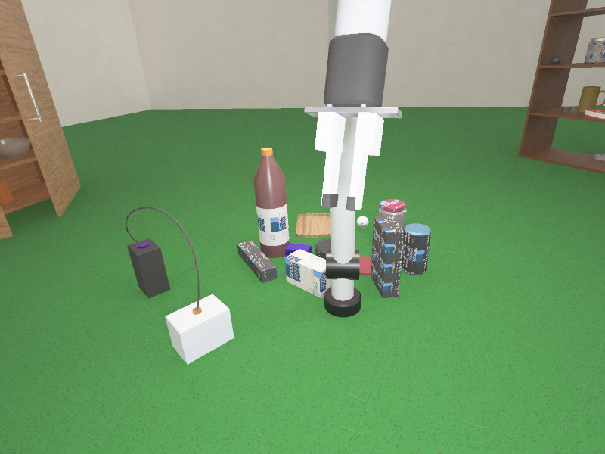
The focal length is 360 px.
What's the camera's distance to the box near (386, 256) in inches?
Approx. 31.4 inches.

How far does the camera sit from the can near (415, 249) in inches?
Approx. 35.2 inches.

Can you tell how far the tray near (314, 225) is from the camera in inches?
Approx. 48.3 inches.

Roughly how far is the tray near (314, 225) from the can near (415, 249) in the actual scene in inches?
Approx. 16.4 inches.

